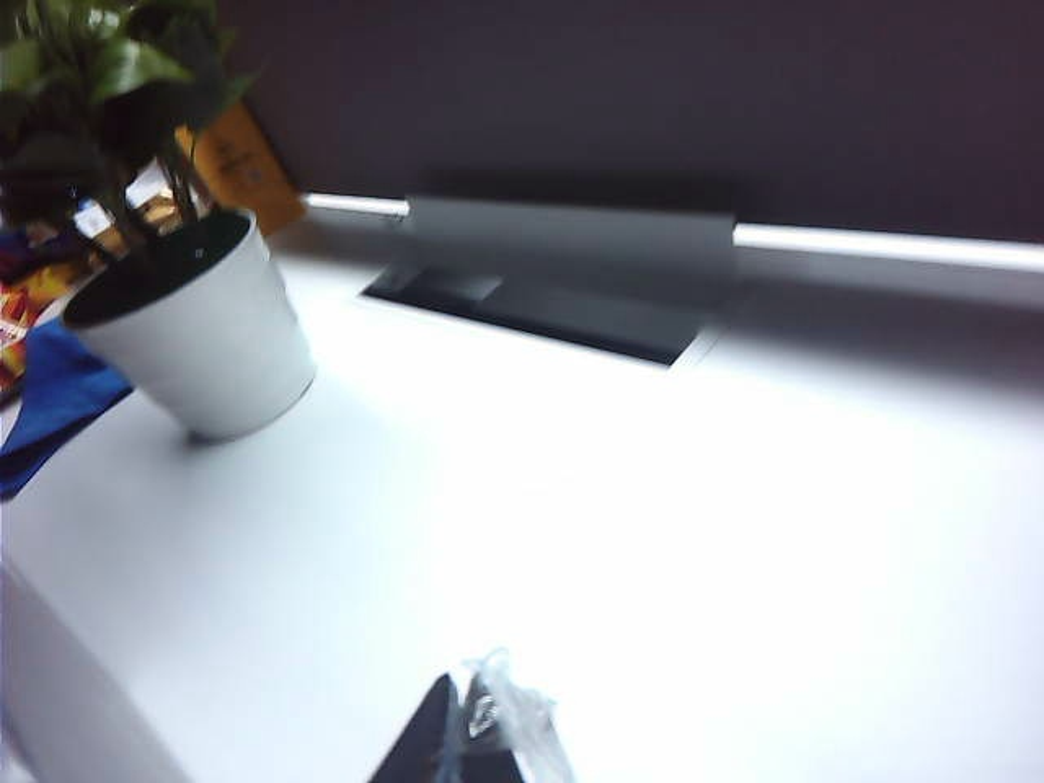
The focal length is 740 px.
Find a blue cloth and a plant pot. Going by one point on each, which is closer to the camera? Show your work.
Blue cloth: at (70, 387), depth ≈ 78.2 cm
Plant pot: at (204, 333), depth ≈ 53.2 cm
Comparison: 53.2 < 78.2
Closer to the camera: plant pot
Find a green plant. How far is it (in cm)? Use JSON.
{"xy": [103, 77], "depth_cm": 43.5}
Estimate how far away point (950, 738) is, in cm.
26.9
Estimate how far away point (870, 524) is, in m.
0.35
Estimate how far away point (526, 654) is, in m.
0.36
